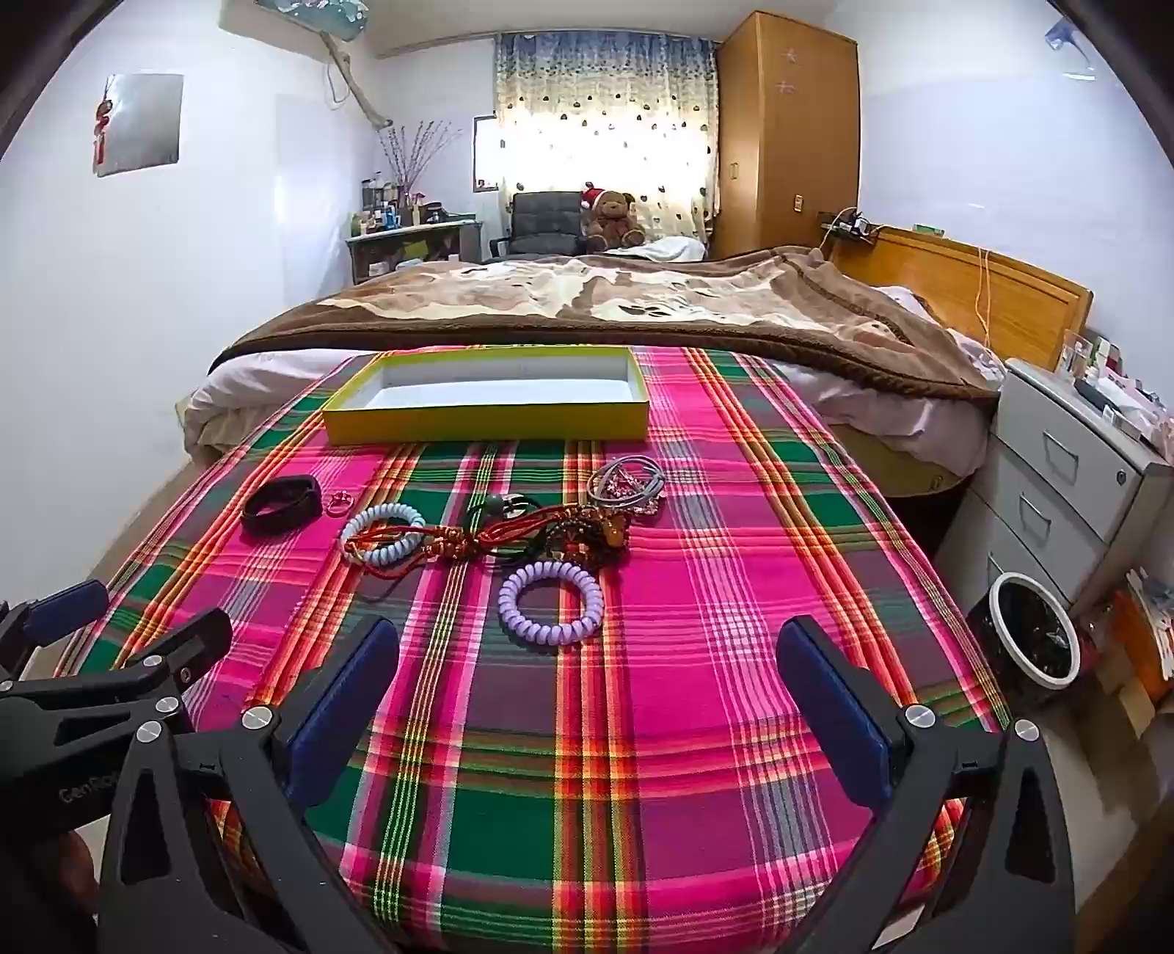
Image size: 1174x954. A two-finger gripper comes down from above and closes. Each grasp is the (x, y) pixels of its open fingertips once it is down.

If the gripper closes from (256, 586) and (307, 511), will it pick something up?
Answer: No

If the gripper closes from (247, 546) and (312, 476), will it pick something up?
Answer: Yes

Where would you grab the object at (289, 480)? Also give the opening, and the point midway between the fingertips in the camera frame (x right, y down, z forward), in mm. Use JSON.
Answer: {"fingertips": [[238, 512], [332, 506]], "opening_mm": 87, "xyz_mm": [-215, 12, 271]}

